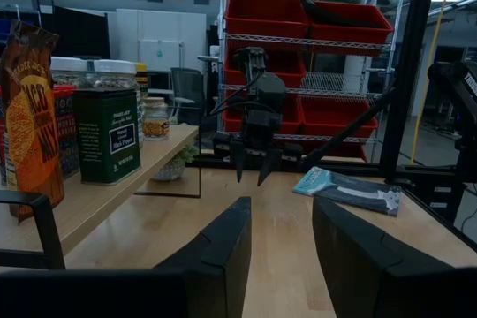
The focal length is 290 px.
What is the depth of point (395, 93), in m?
0.73
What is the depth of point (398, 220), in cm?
53.1
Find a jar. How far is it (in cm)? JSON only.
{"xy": [155, 120], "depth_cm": 40.4}
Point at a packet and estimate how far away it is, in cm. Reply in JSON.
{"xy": [34, 176], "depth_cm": 18.9}
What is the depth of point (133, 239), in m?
0.42
